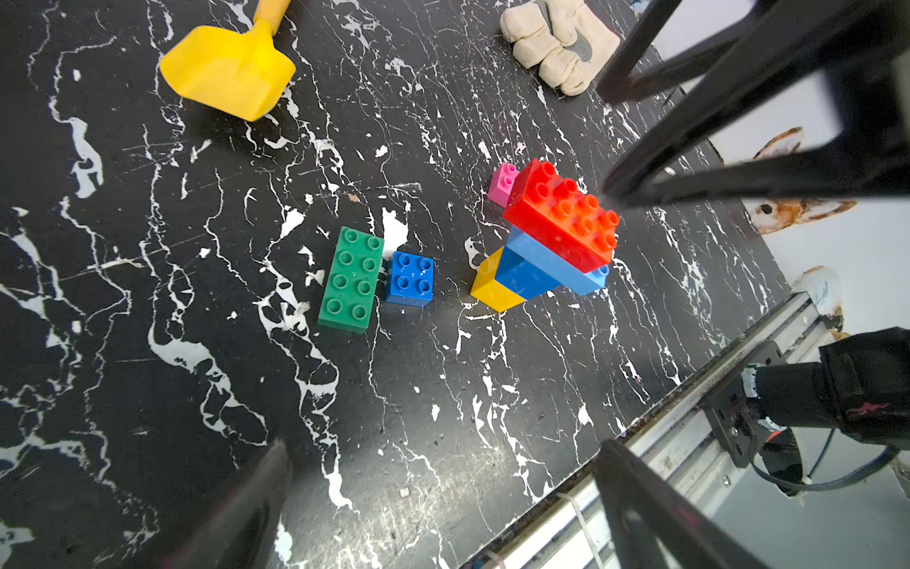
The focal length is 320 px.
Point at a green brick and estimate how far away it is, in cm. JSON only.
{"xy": [346, 311], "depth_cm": 20.5}
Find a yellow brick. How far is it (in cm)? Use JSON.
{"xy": [488, 291], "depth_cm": 25.3}
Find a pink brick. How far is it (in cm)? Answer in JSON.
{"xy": [504, 178], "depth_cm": 29.6}
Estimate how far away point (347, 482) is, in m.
0.193
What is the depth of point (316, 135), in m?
0.256
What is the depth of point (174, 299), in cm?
18.6
